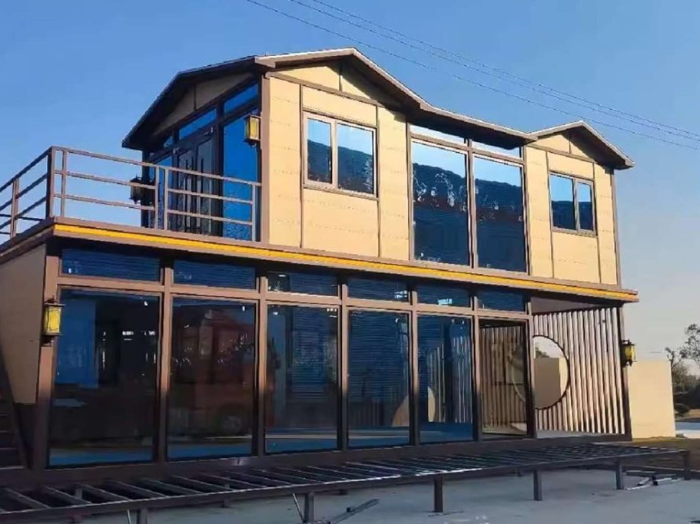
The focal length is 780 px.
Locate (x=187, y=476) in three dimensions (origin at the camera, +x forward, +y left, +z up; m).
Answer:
(8.20, 1.72, -2.27)

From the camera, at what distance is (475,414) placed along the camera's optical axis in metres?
11.0

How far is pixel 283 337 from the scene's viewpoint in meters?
9.26

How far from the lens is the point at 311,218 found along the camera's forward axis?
965 centimetres

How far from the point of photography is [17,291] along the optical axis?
27.6 ft

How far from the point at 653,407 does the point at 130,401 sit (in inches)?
571

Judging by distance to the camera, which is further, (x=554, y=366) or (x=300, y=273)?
(x=554, y=366)

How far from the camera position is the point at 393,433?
10147 mm

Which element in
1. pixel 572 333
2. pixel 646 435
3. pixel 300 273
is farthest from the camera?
pixel 646 435

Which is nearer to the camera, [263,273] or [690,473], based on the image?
[263,273]

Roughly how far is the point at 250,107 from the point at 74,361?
3.78 metres

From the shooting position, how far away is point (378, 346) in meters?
10.1

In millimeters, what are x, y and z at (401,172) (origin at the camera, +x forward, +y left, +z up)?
(10664, -706, 1233)

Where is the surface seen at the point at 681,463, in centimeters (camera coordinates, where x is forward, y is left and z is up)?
(1324, -562, -341)

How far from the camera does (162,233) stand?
8199mm

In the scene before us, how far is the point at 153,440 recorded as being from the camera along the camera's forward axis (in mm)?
8166

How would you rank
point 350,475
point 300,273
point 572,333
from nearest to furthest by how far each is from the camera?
point 350,475 < point 300,273 < point 572,333

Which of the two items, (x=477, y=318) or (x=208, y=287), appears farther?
(x=477, y=318)

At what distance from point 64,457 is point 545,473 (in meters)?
7.68

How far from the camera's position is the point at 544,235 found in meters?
12.3

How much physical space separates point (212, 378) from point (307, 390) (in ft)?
4.13

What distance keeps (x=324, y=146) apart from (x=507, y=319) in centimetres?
404

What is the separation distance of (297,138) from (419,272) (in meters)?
2.43
